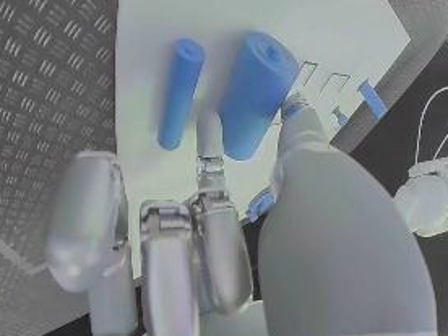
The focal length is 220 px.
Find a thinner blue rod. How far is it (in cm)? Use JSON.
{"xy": [179, 90], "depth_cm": 9.3}
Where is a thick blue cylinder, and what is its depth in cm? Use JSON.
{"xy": [257, 94], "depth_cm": 11.0}
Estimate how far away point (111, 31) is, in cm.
7.1
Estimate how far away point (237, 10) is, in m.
0.096
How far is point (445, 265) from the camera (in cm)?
79.2
